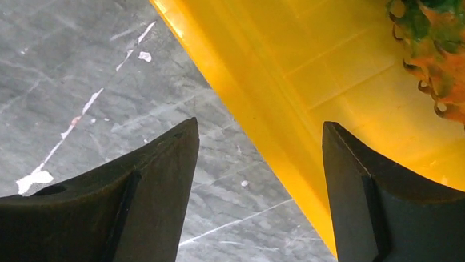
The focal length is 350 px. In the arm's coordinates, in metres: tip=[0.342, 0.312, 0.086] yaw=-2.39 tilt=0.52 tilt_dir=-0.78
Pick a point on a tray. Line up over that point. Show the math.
Tray: pixel (272, 38)
Spot straight below the gripper: (262, 114)
Gap right in the picture ≈ 0.003 m
Gap up in the picture ≈ 0.023 m
Picture right, in the arm's axes = (cos(yaw), sin(yaw)) = (cos(-2.39), sin(-2.39)) = (-0.731, -0.683)
Picture up, in the arm's axes = (-sin(yaw), cos(yaw)) = (0.683, -0.731)
Move = gap right × picture right + gap up × picture up = 0.003 × (-0.731, -0.683) + 0.023 × (0.683, -0.731) = (0.014, -0.019) m
New position = tip + move = (0.342, 0.312) + (0.014, -0.019) = (0.356, 0.293) m
Distance to move = √(0.014² + (-0.019)²) = 0.024 m
Lined up already (within 0.02 m)? 0.024 ≥ 0.02, so no
